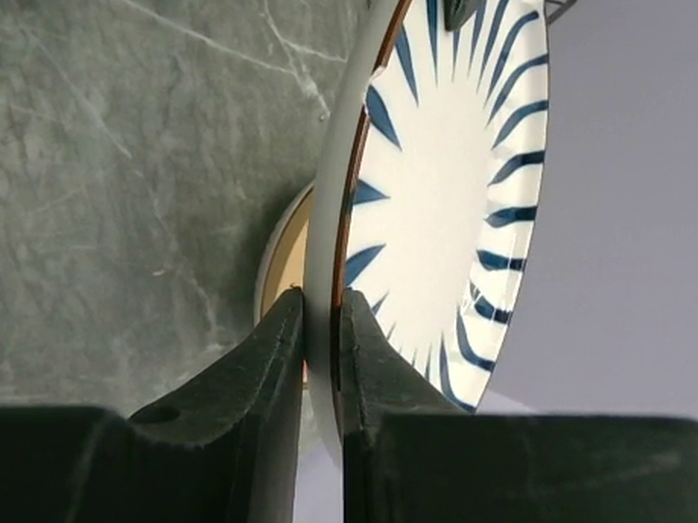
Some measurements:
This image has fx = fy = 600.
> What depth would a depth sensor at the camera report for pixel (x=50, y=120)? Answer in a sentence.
Seen from the camera, pixel (x=50, y=120) lies at a depth of 31.0 cm.
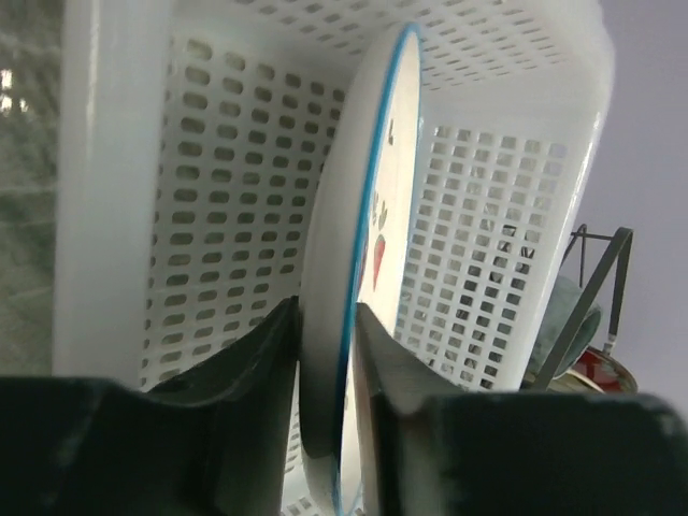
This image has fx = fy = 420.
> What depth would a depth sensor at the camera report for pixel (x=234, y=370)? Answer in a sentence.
Seen from the camera, pixel (x=234, y=370) lies at a depth of 8.5 cm.
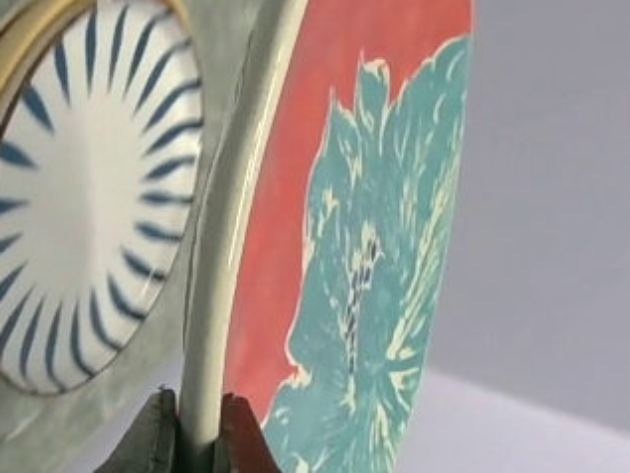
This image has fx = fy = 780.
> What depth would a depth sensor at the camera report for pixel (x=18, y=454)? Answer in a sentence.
Seen from the camera, pixel (x=18, y=454) lies at a depth of 45.7 cm.
